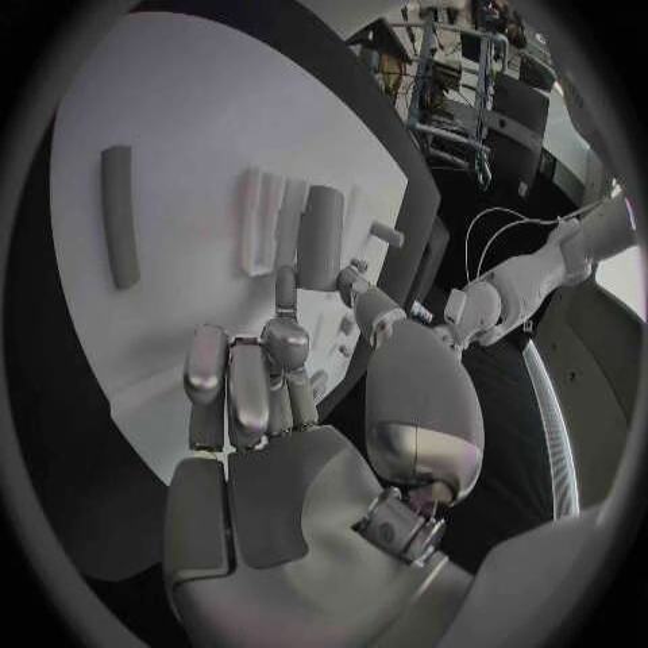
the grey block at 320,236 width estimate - 3.2cm
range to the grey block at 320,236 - 11.9cm
